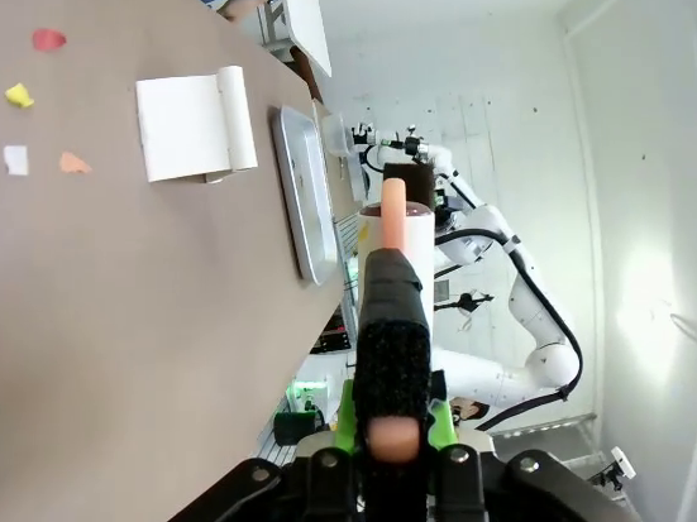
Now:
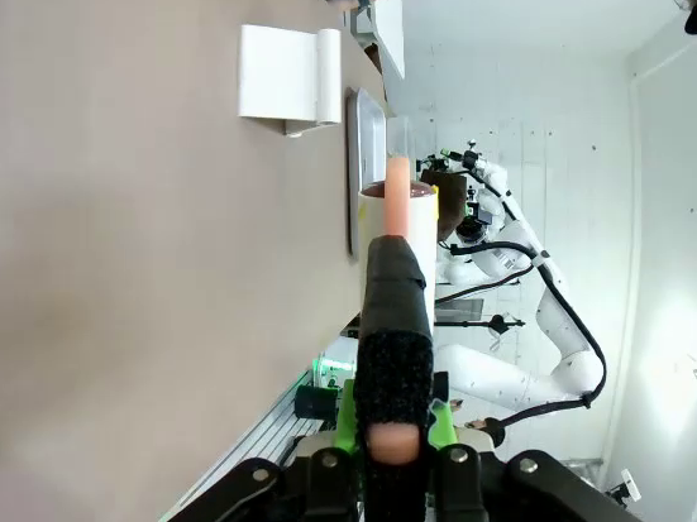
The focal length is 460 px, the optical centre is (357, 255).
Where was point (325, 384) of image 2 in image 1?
[302, 408]
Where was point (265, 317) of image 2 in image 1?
[218, 379]
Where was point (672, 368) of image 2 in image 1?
[648, 316]
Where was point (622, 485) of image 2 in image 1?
[615, 464]
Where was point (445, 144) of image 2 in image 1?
[385, 132]
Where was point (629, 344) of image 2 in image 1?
[601, 301]
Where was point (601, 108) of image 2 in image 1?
[537, 70]
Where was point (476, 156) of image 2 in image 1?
[417, 141]
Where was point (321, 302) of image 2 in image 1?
[278, 339]
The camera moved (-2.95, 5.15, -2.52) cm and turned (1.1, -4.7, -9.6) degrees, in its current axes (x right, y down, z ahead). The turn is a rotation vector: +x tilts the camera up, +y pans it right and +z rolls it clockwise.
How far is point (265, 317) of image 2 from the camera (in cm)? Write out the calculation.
Same point in image 1: (218, 379)
Lens distortion: too large to triangulate
Depth by eye ≈ 51.7 cm
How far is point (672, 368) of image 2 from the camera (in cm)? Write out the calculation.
Same point in image 1: (648, 316)
Lens distortion: too large to triangulate
Depth by eye ≈ 270.0 cm
